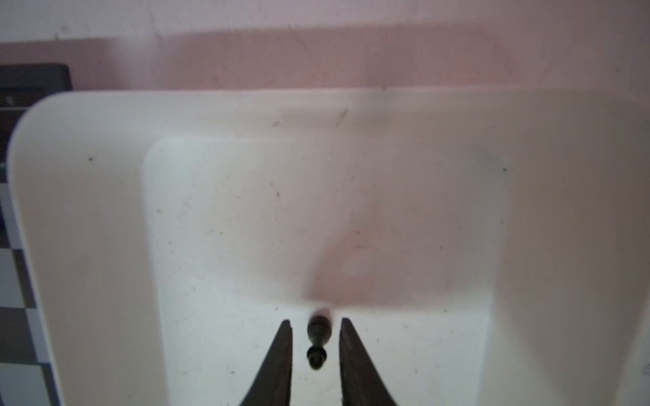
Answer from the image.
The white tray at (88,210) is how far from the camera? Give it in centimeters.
8.9 cm

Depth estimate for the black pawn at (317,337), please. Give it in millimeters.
102 mm

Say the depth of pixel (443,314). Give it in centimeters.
10.8 cm

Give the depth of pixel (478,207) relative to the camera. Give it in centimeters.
9.9 cm

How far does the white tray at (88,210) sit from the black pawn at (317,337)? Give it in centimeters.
10.6 cm

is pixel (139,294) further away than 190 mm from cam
no

